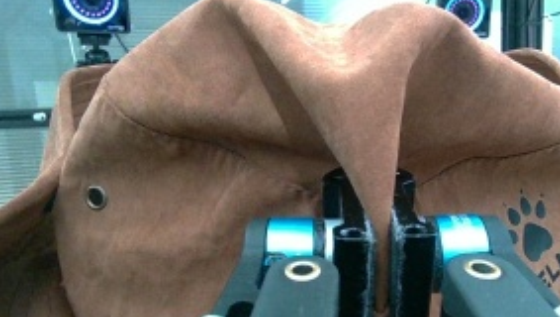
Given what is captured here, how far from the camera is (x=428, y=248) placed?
8.4 centimetres

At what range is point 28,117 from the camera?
0.925 m

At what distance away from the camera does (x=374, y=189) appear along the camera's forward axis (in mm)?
94

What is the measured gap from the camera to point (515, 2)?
1.142 metres

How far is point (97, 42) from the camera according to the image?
88.6 centimetres

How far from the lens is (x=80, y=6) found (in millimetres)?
854

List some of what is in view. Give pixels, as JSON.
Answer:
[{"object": "dark paw-print logo", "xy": [531, 228]}]
